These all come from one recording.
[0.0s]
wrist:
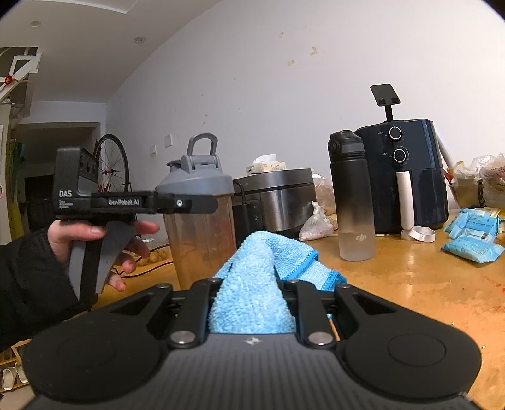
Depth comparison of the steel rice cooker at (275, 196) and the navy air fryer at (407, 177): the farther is the steel rice cooker.
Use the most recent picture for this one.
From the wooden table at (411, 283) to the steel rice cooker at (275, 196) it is 442 millimeters.
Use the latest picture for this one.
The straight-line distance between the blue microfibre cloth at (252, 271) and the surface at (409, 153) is 571 millimeters.
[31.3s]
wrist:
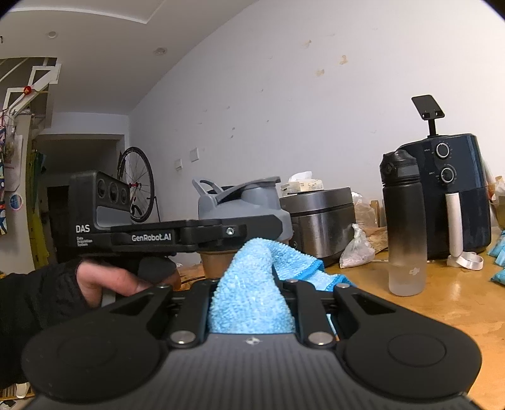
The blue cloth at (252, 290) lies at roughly 84 millimeters from the camera.
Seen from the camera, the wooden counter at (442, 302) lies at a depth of 254 millimeters.
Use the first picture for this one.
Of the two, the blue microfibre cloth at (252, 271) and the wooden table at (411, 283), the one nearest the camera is the blue microfibre cloth.
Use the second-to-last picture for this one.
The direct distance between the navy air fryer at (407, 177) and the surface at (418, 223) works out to 139 millimeters.
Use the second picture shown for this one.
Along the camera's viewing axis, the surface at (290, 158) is 1179 millimeters out.
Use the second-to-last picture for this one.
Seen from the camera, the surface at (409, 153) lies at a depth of 474 millimeters.
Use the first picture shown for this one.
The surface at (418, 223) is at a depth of 489 millimeters.
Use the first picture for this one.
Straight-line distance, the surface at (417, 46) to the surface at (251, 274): 1238 millimeters.
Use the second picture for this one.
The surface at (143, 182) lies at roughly 2278 millimeters from the camera.
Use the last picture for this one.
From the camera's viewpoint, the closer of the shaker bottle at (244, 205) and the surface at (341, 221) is the shaker bottle at (244, 205).
